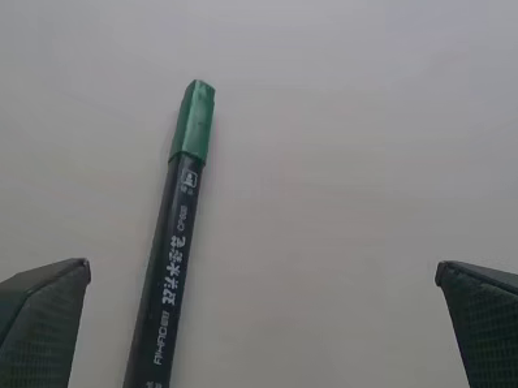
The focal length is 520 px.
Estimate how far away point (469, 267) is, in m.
0.093
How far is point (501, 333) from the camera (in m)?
0.079
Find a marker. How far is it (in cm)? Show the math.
Pixel: (169, 274)
Opposite edges: (138, 311), (179, 317)
Span in pixels = √((179 - 138)² + (317 - 311)²) = 41 px
Real span ≈ 1.1 cm
Distance = focal length · real span / span in pixels = 520 · 1.1 / 41 = 14.0 cm
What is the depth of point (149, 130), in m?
0.167
